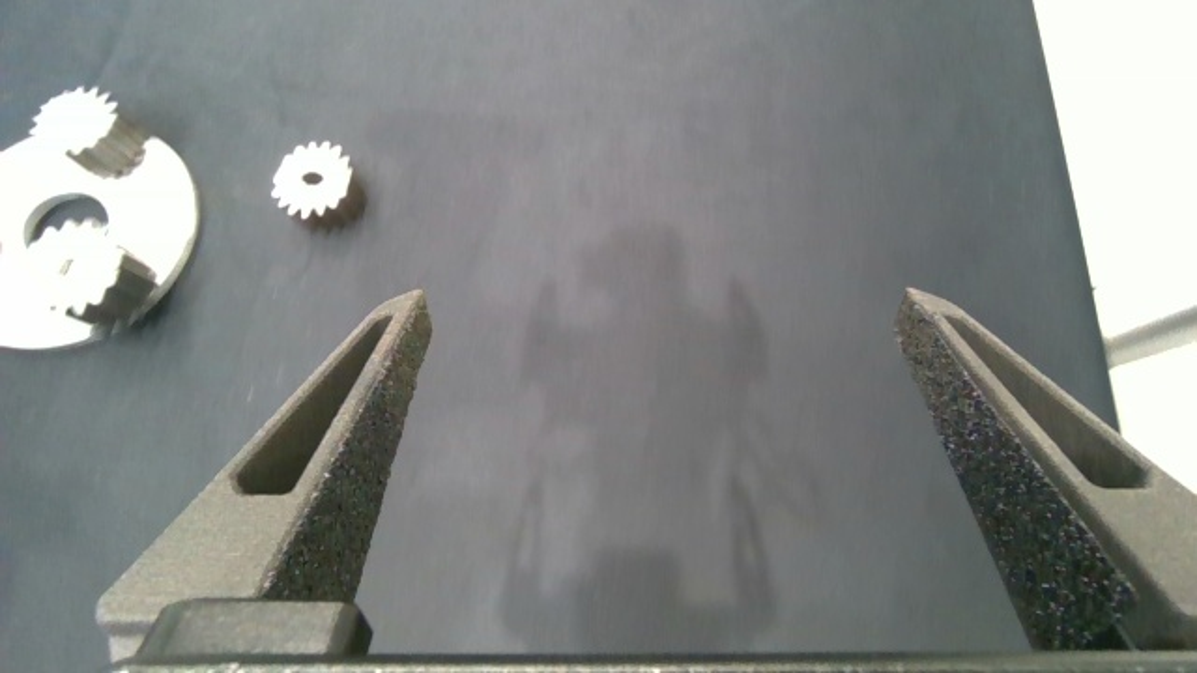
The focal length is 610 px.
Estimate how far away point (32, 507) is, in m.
0.31
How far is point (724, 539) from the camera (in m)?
0.31
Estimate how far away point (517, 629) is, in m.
0.29
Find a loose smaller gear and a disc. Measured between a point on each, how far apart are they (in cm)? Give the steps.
Loose smaller gear: pixel (315, 184), depth ≈ 34.0 cm
Disc: pixel (165, 210), depth ≈ 35.0 cm
Gap across the image ≈ 9.3 cm
Depth gap = 35.0 - 34.0 = 1.0 cm
Straight-line distance = sqrt(gap across the image^2 + depth gap^2) = sqrt(9.3^2 + 1.0^2) = 9.4 cm
